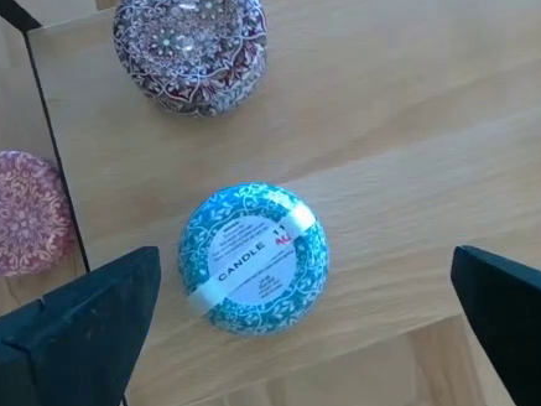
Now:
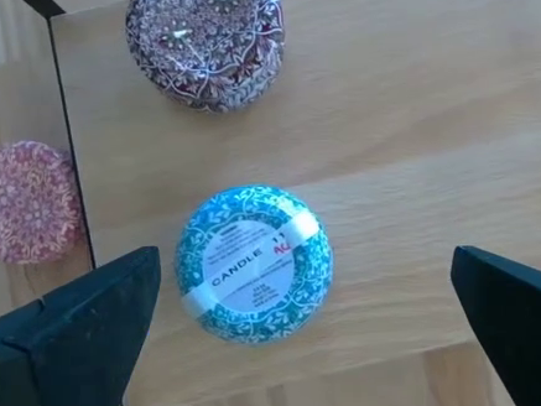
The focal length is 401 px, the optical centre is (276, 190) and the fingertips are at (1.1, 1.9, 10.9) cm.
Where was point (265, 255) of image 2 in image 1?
[267, 247]
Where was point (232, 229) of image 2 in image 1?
[234, 225]
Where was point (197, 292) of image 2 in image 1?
[204, 289]
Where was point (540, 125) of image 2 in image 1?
[500, 113]
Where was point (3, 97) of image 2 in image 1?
out of view
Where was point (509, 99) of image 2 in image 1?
[472, 90]
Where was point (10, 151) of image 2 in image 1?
out of view
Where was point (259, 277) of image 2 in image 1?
[263, 269]
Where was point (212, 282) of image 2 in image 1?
[218, 278]
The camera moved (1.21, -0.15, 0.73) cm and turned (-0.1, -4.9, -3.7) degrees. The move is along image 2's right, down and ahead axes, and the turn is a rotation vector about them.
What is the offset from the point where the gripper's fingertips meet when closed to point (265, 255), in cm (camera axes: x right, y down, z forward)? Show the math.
Same point in image 1: (267, 247)
Lens distortion: small
Corrected for the turn = (267, 247) rotated by (0.1, 4.9, 3.7) degrees = (298, 247)
Shift in x = 298 - 265 = 33 px
Pixels from centre = 298 - 276 = 22 px
Depth = (focal length · move right - pixels from centre · move ahead) / shift = (401 · 1.21 - 22 · 0.73) / 33 = (485.21 - 16.06) / 33 = 469.15 / 33 = 14.2 cm
Right of the camera = (x - centre x) · depth / focal length = (265 - 276) · 14.2 / 401 = -0.4 cm
Down from the camera = (y - centre y) · depth / focal length = (255 - 190) · 14.2 / 401 = 2.3 cm
From the fingertips = (right, down, depth) - fingertips = (-0.4, 2.3, 14.2) - (1.1, 1.9, 10.9) = (-1.5, 0.4, 3.3) cm
Between the fingers? no
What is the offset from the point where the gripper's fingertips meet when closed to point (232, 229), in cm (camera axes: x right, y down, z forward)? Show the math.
Same point in image 1: (234, 225)
Lens distortion: small
Corrected for the turn = (234, 225) rotated by (0.1, 4.9, 3.7) degrees = (266, 222)
Shift in x = 266 - 232 = 34 px
Pixels from centre = 266 - 276 = -10 px
Depth = (focal length · move right - pixels from centre · move ahead) / shift = (401 · 1.21 - (-10) · 0.73) / 34 = (485.21 - (-7.3)) / 34 = 492.51 / 34 = 14.5 cm
Right of the camera = (x - centre x) · depth / focal length = (232 - 276) · 14.5 / 401 = -1.6 cm
Down from the camera = (y - centre y) · depth / focal length = (229 - 190) · 14.5 / 401 = 1.4 cm
From the fingertips = (right, down, depth) - fingertips = (-1.6, 1.4, 14.5) - (1.1, 1.9, 10.9) = (-2.7, -0.5, 3.6) cm
Between the fingers? no
